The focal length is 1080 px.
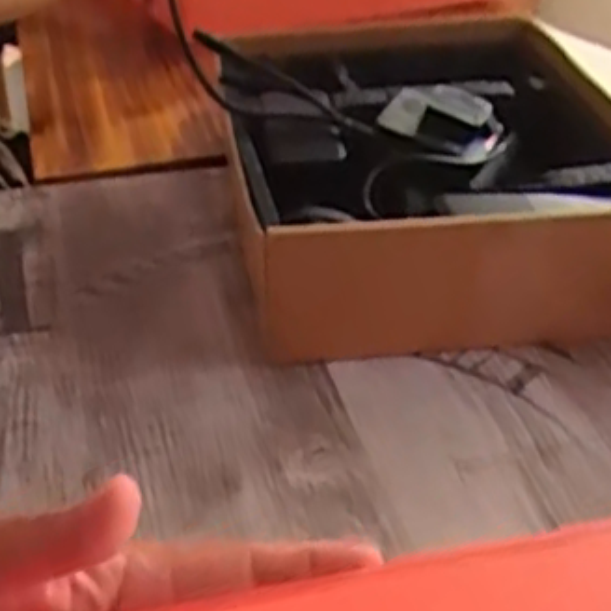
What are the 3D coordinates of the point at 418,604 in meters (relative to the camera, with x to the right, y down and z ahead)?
(0.036, 0.096, 0.343)

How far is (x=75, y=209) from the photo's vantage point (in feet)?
2.794

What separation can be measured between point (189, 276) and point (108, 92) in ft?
1.330

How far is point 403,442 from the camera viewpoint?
1.837ft

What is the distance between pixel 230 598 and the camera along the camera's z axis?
0.355 meters

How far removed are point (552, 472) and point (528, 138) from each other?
326 millimetres

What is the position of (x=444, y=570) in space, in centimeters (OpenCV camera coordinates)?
(4.6, 8.9, 35.6)

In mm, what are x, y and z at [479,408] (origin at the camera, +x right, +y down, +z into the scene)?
(94, 56, 581)

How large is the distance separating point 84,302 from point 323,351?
177mm

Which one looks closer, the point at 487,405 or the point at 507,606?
the point at 507,606

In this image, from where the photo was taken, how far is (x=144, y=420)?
22.81 inches

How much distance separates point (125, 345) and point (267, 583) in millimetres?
322

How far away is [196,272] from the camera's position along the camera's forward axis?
69.8 centimetres

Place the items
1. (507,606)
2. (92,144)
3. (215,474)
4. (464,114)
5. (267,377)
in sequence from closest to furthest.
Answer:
1. (507,606)
2. (215,474)
3. (267,377)
4. (464,114)
5. (92,144)

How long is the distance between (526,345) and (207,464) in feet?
0.689

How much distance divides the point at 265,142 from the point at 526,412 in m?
0.305

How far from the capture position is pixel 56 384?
61.4 cm

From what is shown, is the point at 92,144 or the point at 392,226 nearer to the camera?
the point at 392,226

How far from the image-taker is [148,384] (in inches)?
24.20

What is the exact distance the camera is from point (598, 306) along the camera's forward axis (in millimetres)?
634

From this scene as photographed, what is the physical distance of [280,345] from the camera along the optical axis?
61.1 cm

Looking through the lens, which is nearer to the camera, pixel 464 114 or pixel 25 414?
pixel 25 414

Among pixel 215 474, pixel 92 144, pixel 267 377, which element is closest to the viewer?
pixel 215 474
